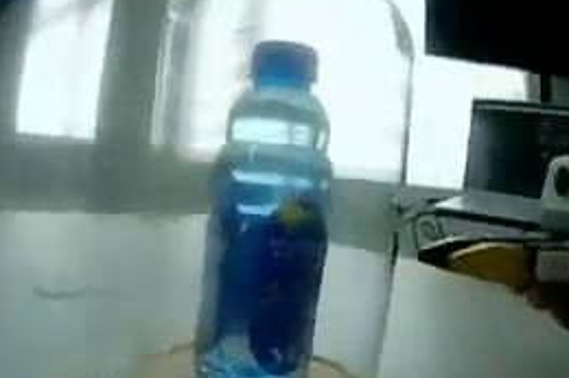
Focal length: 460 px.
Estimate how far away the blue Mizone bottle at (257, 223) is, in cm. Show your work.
Real size ~ 6.4 cm
Opposite edges: (209, 219), (327, 230)
Size in the image = sqrt((327 - 209)**2 + (230 - 219)**2) = 119 px
Depth = focal length * real size / size in the image = 460 * 6.4 / 119 = 24.7 cm
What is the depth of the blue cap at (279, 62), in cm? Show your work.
Real size ~ 3.6 cm
Opposite edges: (253, 60), (316, 65)
Size in the image = sqrt((316 - 253)**2 + (65 - 60)**2) = 63 px
Depth = focal length * real size / size in the image = 460 * 3.6 / 63 = 26.3 cm
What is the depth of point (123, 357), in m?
0.34
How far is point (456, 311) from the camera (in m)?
0.56
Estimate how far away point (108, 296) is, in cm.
49.7
